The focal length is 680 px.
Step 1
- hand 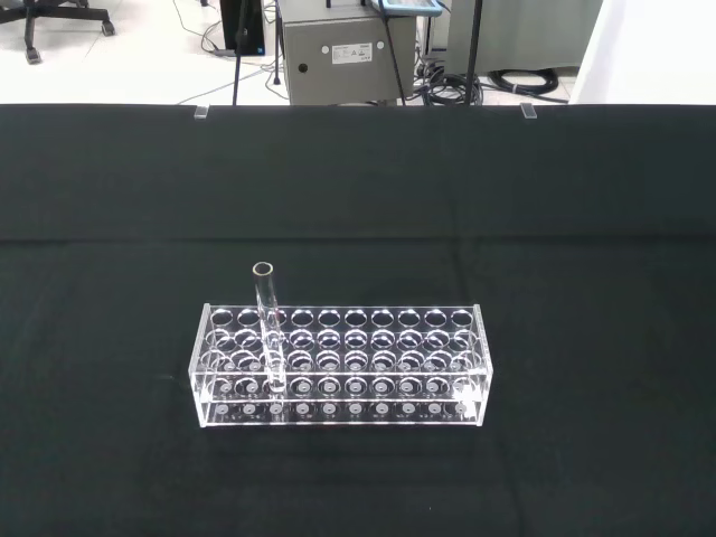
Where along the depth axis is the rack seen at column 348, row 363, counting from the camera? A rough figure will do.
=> 23 inches
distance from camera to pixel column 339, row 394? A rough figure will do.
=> 24 inches
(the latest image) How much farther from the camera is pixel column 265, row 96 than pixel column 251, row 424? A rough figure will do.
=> 75 inches
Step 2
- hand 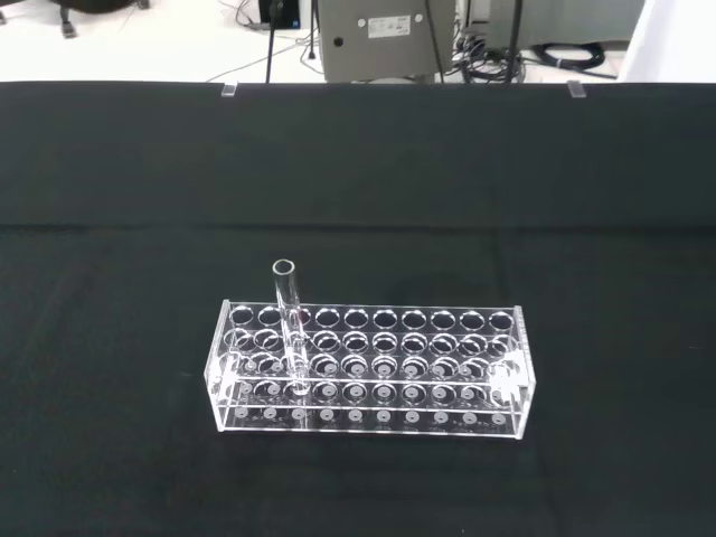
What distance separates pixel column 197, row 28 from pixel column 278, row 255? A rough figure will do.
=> 93 inches
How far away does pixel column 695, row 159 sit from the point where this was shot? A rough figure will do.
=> 33 inches
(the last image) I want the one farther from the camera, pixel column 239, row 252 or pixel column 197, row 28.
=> pixel column 197, row 28
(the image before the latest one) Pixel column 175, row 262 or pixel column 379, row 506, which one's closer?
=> pixel column 379, row 506
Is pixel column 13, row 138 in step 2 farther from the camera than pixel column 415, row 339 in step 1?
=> yes
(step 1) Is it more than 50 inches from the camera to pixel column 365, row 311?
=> no
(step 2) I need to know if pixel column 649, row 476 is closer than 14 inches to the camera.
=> no
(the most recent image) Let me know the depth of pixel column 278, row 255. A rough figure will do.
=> 29 inches
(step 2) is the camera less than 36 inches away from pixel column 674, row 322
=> yes
